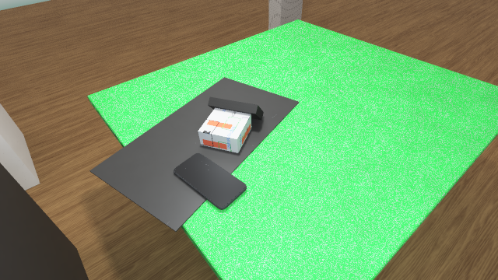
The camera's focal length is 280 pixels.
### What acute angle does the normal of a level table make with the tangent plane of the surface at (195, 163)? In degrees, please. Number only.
90

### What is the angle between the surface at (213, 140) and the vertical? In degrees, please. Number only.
0

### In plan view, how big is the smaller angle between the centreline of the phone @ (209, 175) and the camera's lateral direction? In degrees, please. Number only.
42

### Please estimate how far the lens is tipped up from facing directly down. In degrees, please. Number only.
48

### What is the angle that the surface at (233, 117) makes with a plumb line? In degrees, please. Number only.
90

